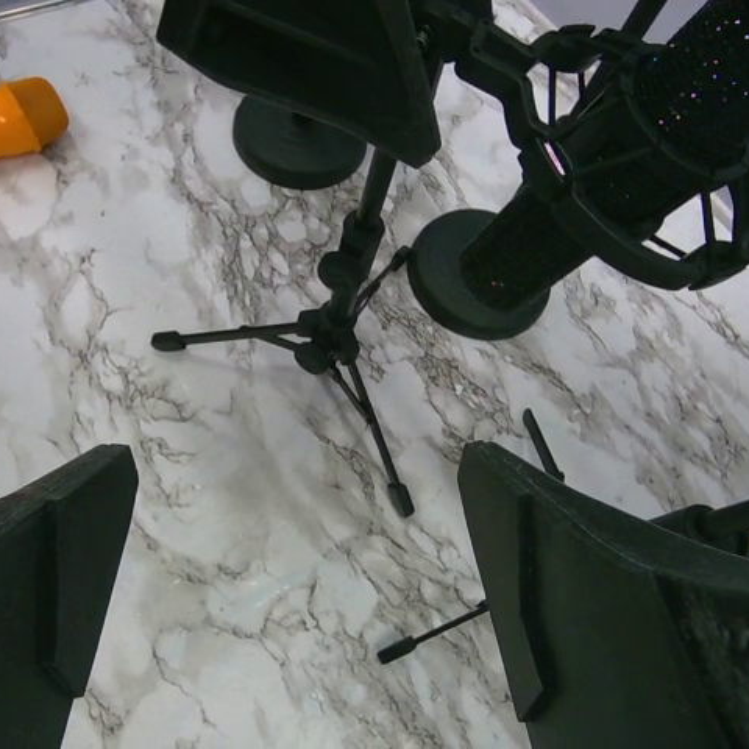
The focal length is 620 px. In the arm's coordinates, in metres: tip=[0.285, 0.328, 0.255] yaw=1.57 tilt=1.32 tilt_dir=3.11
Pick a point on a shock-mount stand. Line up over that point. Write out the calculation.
Shock-mount stand: at (328, 347)
Going straight down, the gripper lands at: (254, 585)
Error right in the image ≈ 0.036 m
Error up in the image ≈ 0.129 m
Image right, in the arm's axes = (cos(yaw), sin(yaw)) = (cos(1.57), sin(1.57)) = (0.001, 1.000)
Image up, in the arm's axes = (-sin(yaw), cos(yaw)) = (-1.000, 0.001)
Move = error right × image right + error up × image up = 0.036 × (0.001, 1.000) + 0.129 × (-1.000, 0.001) = (-0.129, 0.036) m
New position = tip + move = (0.285, 0.328) + (-0.129, 0.036) = (0.156, 0.364) m
Distance to move = √((-0.129)² + 0.036²) = 0.134 m
Already lined up (within 0.02 m)? 0.134 ≥ 0.02, so no
